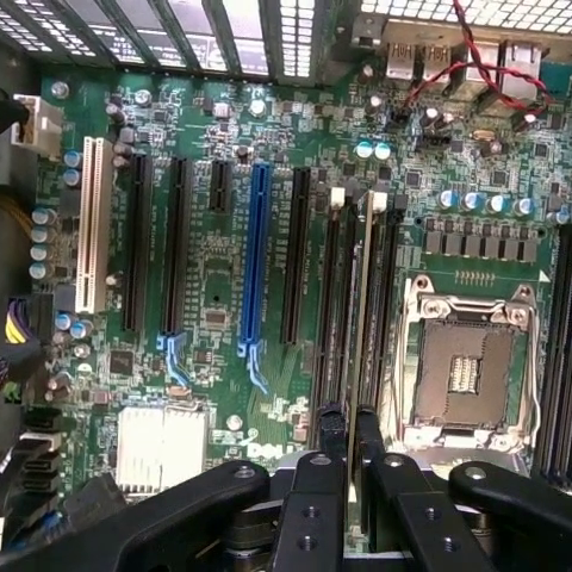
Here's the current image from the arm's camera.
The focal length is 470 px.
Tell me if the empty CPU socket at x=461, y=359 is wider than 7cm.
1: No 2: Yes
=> 1: No
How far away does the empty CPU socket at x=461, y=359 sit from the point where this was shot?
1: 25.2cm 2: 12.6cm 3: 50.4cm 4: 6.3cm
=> 1: 25.2cm
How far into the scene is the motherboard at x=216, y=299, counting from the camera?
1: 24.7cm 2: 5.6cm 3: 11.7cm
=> 1: 24.7cm
